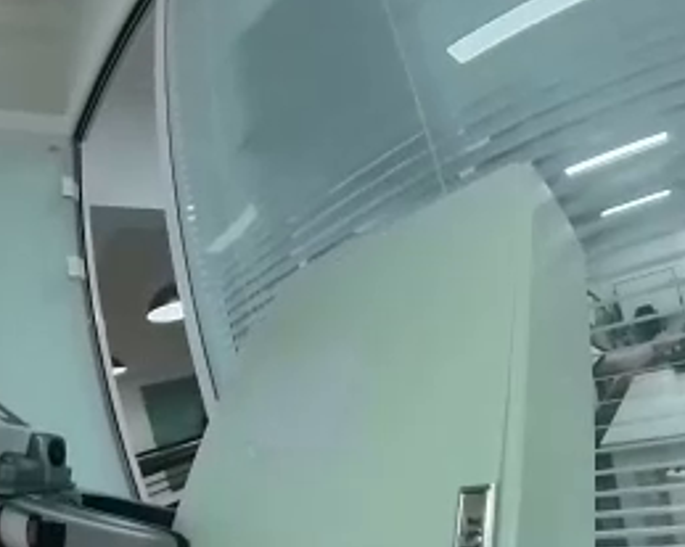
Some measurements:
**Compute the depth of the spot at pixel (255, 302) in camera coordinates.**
0.668 m.

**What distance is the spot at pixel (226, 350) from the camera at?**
0.726 m.

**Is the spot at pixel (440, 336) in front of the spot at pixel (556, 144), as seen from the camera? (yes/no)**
Yes.

